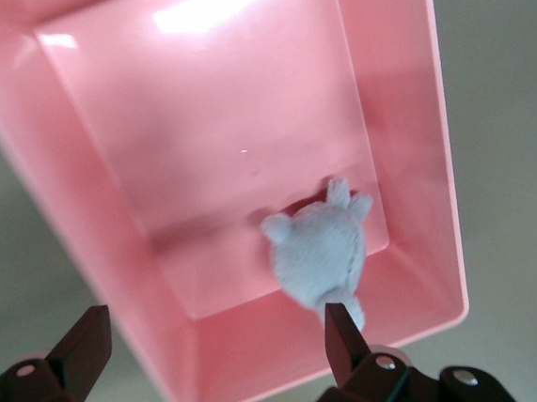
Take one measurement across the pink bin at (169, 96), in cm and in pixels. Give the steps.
Physical size ≈ 25.2 cm
Edge pixels: (29, 189), (448, 140)
Size in the image = √((448 − 29)² + (189 − 140)²) = 422 px
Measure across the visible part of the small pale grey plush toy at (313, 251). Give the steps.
Physical size ≈ 7.7 cm
Edge pixels: (272, 249), (365, 255)
Size in the image = √((365 − 272)² + (255 − 249)²) = 93 px
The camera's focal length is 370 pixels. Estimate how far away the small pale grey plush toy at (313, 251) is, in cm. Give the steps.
Depth = focal length × physical size / size in the image = 370 × 7.7 / 93 = 30.6 cm
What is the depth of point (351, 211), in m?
0.317
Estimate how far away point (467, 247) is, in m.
0.389
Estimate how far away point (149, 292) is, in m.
0.298
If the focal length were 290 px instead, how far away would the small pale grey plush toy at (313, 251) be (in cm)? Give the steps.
Depth = focal length × physical size / size in the image = 290 × 7.7 / 93 = 24.0 cm
